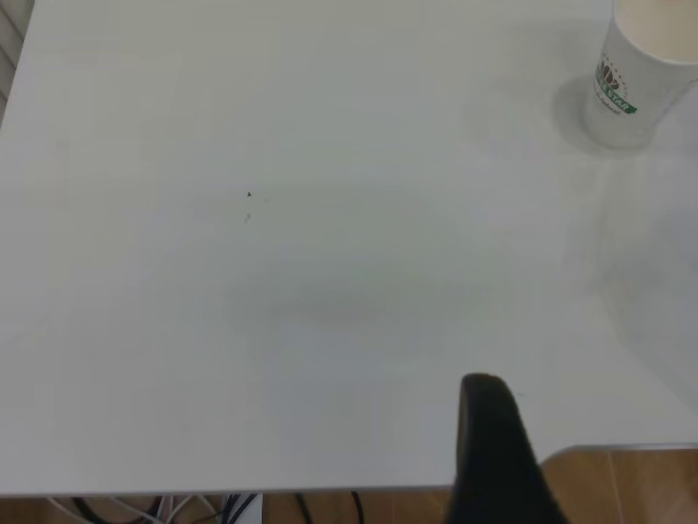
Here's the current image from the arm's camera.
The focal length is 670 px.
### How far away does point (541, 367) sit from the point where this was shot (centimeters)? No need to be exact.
~49 centimeters

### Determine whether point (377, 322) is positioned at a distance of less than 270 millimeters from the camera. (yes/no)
no

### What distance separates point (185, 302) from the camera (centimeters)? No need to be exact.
~51 centimeters

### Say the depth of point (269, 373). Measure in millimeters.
~490 millimeters

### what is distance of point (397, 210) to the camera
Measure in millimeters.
~549 millimeters

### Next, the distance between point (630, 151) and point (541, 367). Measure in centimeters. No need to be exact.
~21 centimeters

